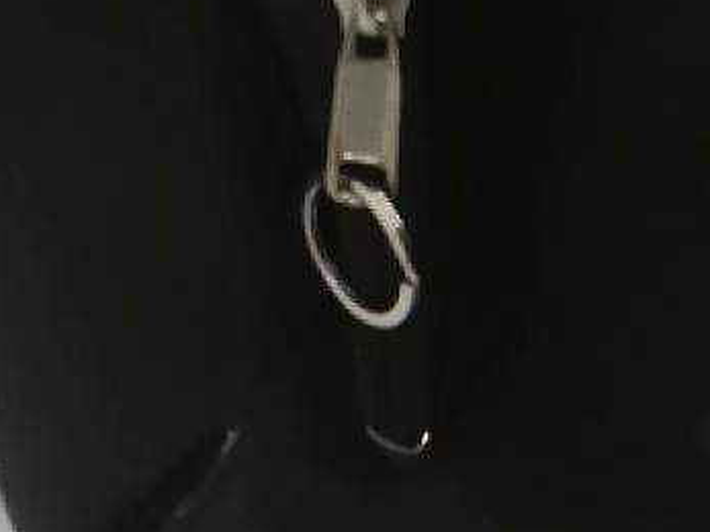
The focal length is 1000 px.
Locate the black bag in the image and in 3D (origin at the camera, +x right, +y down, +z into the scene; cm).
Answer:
(655, 140), at (3.8, -1.6, 12.5)

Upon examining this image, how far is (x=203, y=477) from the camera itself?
0.340ft

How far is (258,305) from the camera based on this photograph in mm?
152

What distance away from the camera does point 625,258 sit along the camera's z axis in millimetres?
134

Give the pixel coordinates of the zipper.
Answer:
(365, 101)

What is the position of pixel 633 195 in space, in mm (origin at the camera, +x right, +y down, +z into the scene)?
(37, -9, 129)

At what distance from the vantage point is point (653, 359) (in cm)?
14.0

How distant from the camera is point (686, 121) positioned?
0.403ft

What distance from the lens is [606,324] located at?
139 millimetres

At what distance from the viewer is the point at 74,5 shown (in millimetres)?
135

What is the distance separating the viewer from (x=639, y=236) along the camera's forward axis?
13.2cm
